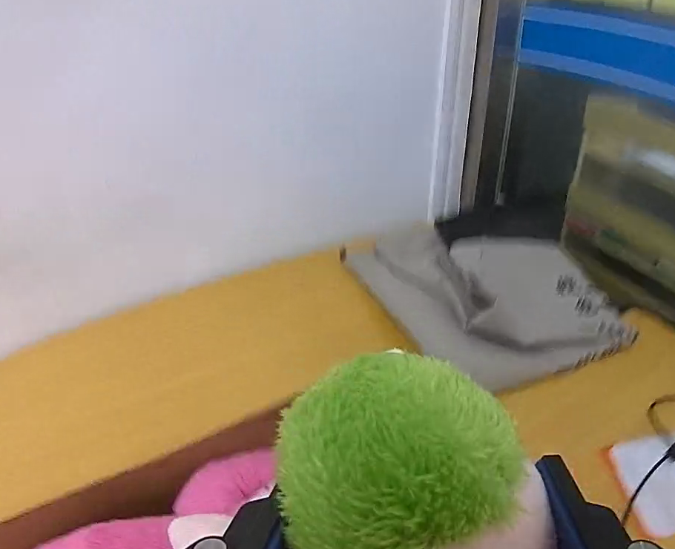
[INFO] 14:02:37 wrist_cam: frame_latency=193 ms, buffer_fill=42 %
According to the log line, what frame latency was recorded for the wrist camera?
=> The recorded frame latency was 193 ms.
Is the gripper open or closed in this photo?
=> The gripper is open, with its jaws spread apart on either side of a fluffy object.
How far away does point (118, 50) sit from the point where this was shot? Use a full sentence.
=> From the viewpoint of this photo, point (118, 50) is 19.7 inches away.
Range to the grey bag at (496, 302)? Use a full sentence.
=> The picture puts the grey bag at (496, 302) at a depth of 19.7 inches.
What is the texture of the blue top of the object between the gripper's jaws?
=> The top of that object is green rather than blue, and its texture is fluffy.
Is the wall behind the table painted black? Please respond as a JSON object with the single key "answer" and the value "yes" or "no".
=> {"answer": "no"}
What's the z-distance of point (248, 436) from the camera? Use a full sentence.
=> Point (248, 436) lies at roughly 13.5 inches from the camera.
